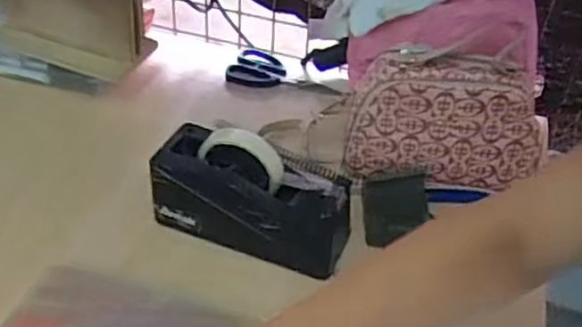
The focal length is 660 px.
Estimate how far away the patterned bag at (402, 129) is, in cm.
76.6
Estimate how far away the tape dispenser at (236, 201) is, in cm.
66.5
